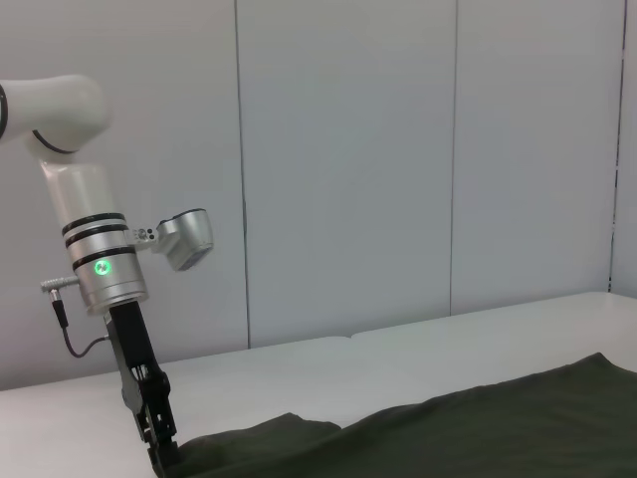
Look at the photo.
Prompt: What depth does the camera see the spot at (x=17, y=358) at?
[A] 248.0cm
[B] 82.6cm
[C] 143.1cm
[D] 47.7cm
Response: [B] 82.6cm

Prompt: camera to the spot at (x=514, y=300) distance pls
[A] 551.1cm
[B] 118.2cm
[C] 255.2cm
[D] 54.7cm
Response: [B] 118.2cm

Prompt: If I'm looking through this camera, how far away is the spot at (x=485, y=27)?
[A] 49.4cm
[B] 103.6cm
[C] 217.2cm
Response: [B] 103.6cm

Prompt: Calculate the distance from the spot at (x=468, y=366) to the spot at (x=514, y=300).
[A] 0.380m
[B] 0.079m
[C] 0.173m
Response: [A] 0.380m

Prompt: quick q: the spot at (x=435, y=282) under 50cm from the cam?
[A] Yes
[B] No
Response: [B] No

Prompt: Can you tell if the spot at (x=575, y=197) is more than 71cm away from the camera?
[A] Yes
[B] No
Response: [A] Yes

